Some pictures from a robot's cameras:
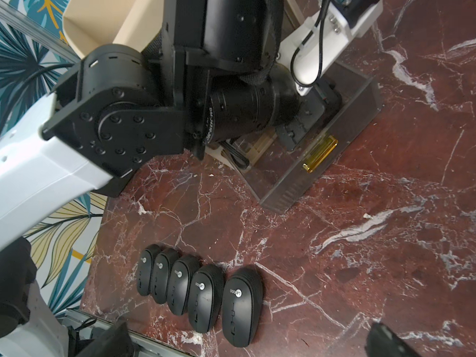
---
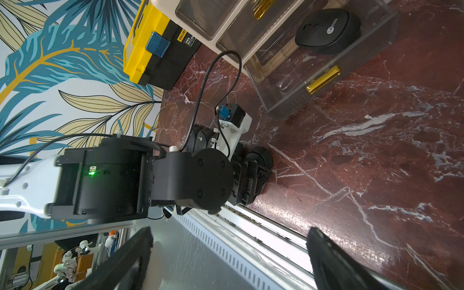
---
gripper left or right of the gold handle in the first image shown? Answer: left
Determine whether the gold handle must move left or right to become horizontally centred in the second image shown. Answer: left
